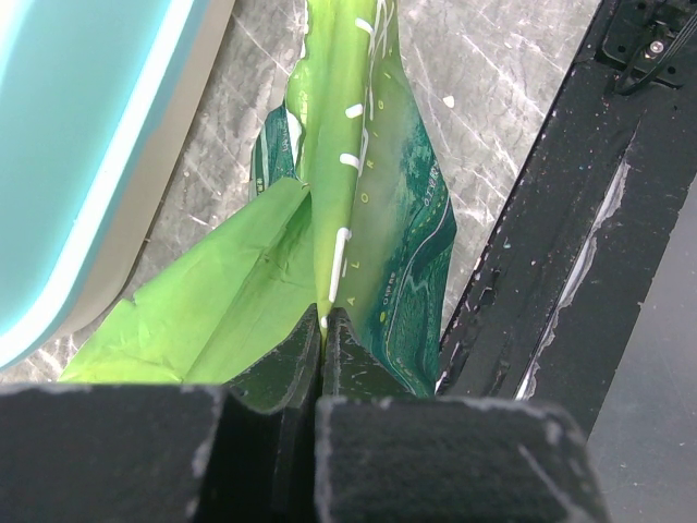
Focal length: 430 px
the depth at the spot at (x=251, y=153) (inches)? About 13.1 inches.
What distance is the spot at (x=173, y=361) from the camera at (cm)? Looks like 16.4 centimetres.
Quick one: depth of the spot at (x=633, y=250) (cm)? I'd estimate 30.9 centimetres.
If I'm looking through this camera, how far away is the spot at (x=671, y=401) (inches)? The spot at (x=671, y=401) sits about 11.6 inches away.
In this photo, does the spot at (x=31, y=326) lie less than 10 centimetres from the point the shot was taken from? No
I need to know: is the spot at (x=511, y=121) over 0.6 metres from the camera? No
